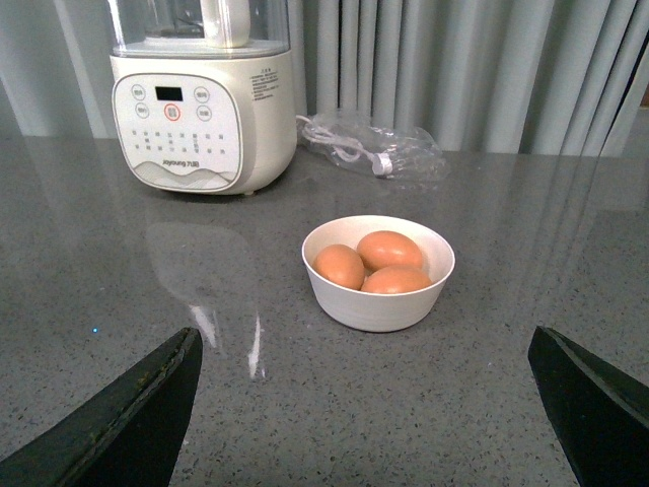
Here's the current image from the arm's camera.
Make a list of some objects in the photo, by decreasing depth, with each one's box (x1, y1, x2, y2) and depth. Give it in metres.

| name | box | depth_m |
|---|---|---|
| clear plastic bag | [297, 111, 449, 182] | 0.632 |
| white power cord | [296, 115, 392, 176] | 0.623 |
| brown egg | [357, 230, 424, 272] | 0.334 |
| brown egg | [313, 245, 365, 290] | 0.307 |
| brown egg | [361, 265, 432, 294] | 0.287 |
| white bowl | [302, 215, 455, 332] | 0.284 |

